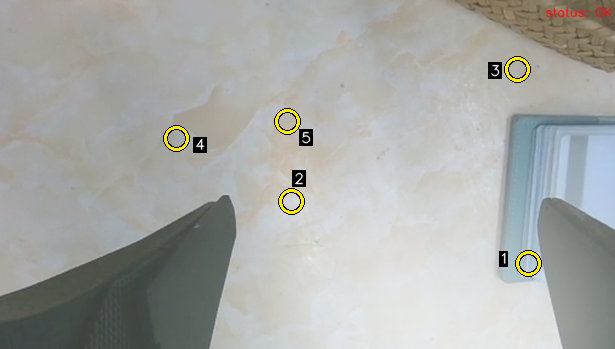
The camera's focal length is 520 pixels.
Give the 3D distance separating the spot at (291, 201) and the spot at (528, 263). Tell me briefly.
About 15.1cm apart.
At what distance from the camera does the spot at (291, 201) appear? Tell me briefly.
I'd say 29.6cm.
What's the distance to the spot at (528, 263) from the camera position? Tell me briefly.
About 31.0cm from the camera.
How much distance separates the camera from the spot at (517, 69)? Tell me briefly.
Around 29.0cm.
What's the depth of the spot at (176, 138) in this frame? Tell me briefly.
Maybe 28.2cm.
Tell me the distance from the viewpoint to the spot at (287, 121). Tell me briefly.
I'd estimate 28.5cm.
